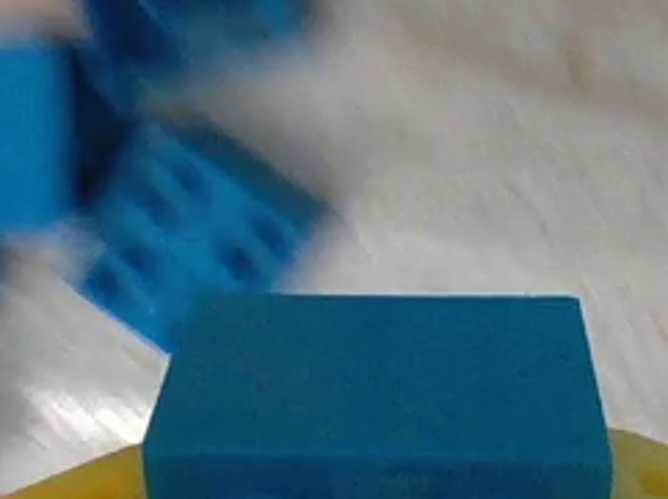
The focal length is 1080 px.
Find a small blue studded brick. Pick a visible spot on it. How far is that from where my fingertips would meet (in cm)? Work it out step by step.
Where the fingertips would meet: at (374, 497), depth ~ 9.3 cm
Small blue studded brick: at (197, 219), depth ~ 17.2 cm
Ahead = object depth - fingertip depth = 17.2 - 9.3 = 7.9 cm
Right of the fingertips ~ -2.7 cm
Down from the fingertips ~ -1.5 cm
Total distance = sqrt(ahead**2 + right**2 + down**2) = sqrt(7.9**2 + (-2.7)**2 + (-1.5)**2) = 8.5 cm
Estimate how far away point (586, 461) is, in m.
0.07
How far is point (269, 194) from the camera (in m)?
0.18
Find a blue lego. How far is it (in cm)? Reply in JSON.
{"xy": [379, 472], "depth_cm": 7.4}
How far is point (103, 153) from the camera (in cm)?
17.5
